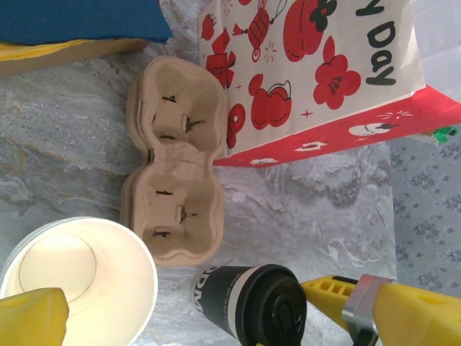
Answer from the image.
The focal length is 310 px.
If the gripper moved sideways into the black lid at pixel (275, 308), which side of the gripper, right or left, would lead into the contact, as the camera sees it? right
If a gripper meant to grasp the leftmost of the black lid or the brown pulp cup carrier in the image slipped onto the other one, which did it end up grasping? the black lid
